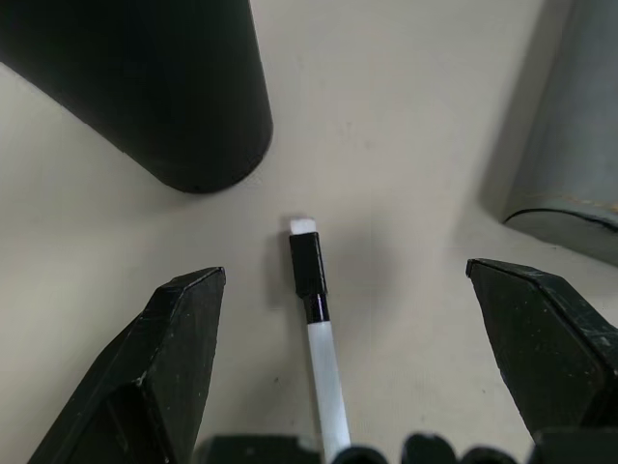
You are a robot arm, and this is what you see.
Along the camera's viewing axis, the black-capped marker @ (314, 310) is 14.6 cm out.
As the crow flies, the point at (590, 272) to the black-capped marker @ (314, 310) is 11.1 cm.
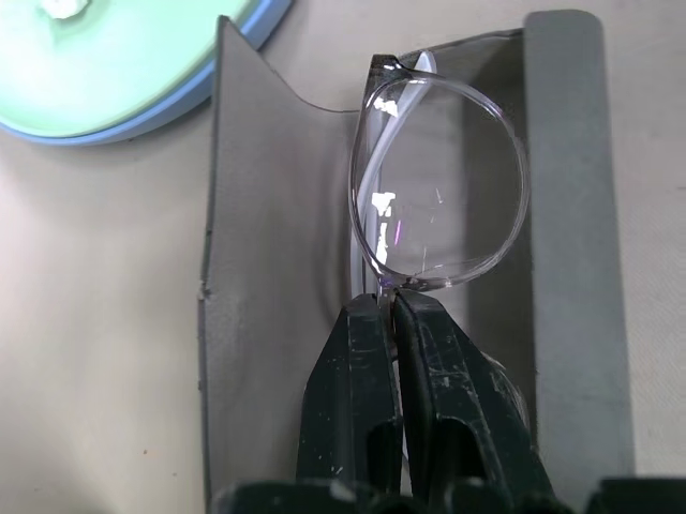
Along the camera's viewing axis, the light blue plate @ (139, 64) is 16.7 cm out.
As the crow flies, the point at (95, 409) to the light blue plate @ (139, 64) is 14.4 cm.
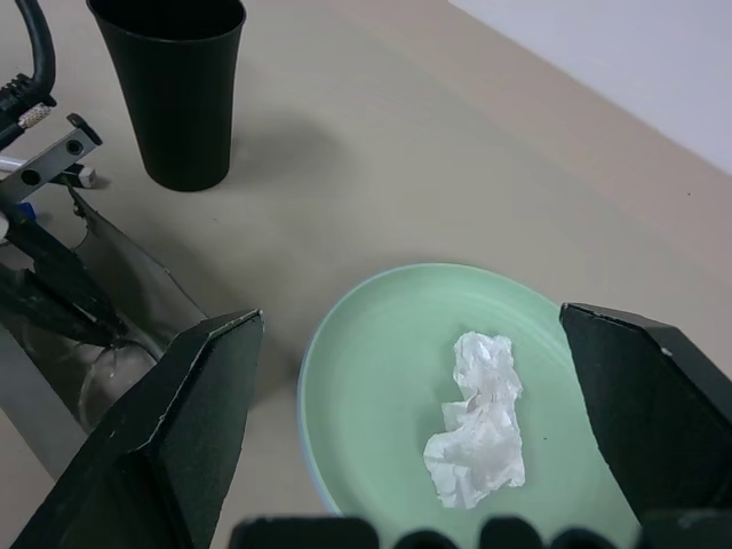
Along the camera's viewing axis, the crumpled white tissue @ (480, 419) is 24.3 cm out.
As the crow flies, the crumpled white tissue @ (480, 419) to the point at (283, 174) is 22.2 cm.
